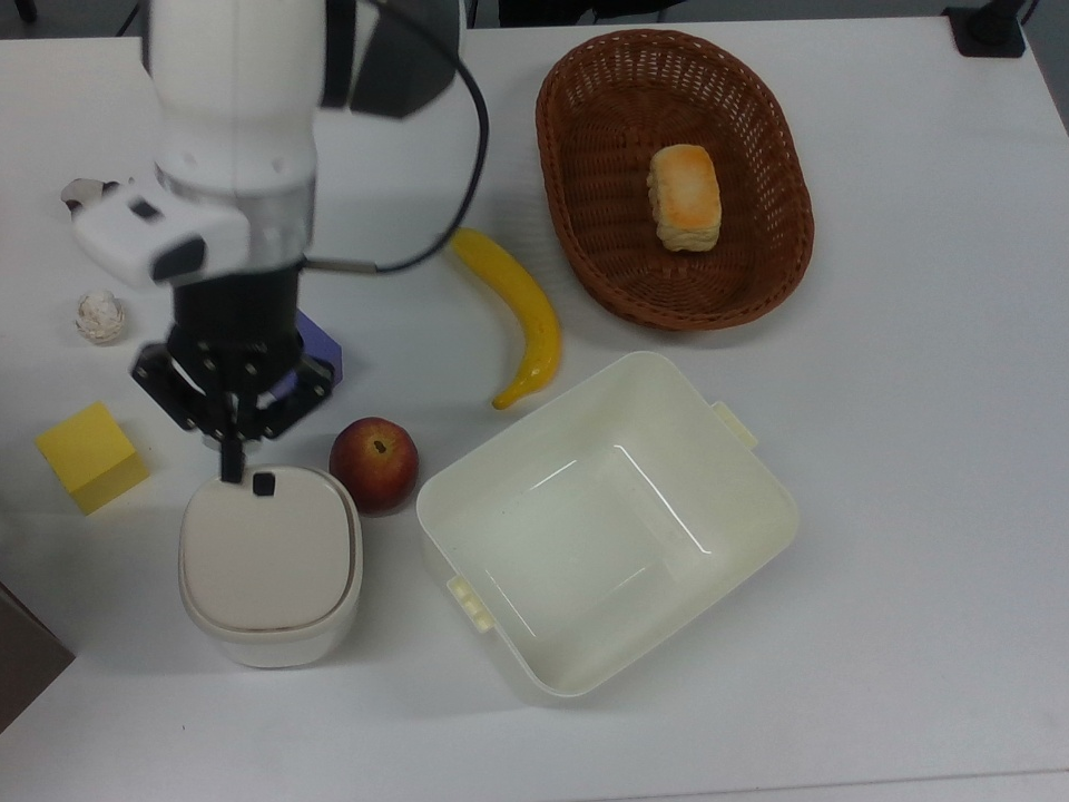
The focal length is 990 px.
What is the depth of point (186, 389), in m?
0.643
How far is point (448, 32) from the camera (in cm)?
55.3
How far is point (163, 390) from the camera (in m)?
0.619
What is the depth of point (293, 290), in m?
0.570
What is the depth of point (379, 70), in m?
0.556
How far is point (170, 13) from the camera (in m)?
0.461
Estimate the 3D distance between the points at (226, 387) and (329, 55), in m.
0.206
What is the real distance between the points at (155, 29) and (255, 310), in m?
0.155
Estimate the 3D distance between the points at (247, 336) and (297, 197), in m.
0.088
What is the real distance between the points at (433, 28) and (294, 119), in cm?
10.7
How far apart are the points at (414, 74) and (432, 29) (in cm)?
2.6
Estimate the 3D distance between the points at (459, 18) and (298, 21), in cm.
12.8
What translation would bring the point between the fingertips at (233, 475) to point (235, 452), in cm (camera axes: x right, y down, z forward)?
0.5, -1.6, -2.6
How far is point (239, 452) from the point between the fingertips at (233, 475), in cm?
3.2
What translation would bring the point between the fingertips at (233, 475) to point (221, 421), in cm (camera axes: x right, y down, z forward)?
-0.1, -3.7, -4.2
